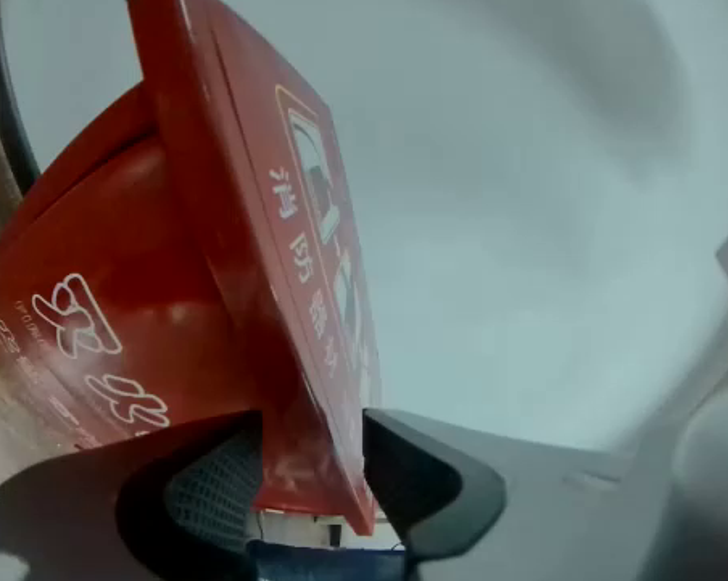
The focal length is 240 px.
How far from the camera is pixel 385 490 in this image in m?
0.095

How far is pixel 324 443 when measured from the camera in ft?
0.346

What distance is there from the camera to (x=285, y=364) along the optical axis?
0.091 m

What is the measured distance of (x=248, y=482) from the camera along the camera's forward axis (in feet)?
0.303

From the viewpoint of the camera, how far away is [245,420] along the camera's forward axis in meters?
0.093

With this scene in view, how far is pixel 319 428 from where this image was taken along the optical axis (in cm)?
10.2

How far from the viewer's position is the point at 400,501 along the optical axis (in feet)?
0.285

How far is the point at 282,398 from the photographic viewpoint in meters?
0.097

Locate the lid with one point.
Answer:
(293, 258)
